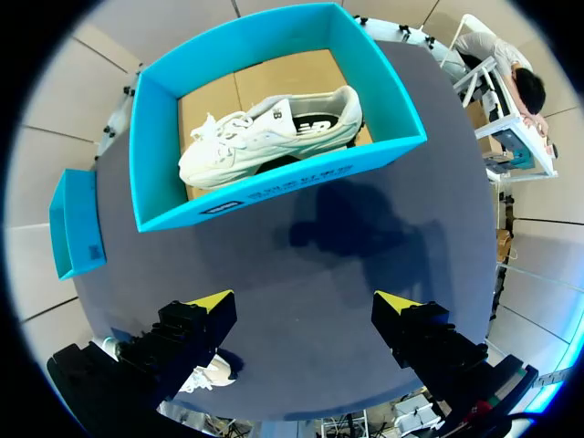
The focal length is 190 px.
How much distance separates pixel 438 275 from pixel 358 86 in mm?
398

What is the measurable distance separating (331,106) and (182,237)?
13.84 inches

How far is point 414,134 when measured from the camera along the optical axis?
182 millimetres

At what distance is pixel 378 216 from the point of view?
1.031 feet

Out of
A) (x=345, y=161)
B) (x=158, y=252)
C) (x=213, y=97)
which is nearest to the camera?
(x=345, y=161)

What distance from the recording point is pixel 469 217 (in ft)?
1.02

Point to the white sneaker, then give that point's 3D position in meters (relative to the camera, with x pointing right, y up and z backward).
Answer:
(274, 133), at (-0.034, 0.101, -0.195)

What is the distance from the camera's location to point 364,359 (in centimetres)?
33.6

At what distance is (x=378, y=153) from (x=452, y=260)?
310 millimetres

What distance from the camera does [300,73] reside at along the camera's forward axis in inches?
11.58

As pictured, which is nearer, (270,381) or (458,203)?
(458,203)

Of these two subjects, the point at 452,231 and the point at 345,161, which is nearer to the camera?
the point at 345,161

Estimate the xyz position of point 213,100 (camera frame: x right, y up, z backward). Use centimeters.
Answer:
(-18.6, 25.3, -30.0)

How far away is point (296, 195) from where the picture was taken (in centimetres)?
31.4

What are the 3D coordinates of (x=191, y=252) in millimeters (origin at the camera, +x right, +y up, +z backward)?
(-220, -54, -324)

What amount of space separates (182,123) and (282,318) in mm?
447

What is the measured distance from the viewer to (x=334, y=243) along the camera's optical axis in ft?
1.05

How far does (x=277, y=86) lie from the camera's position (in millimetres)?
297
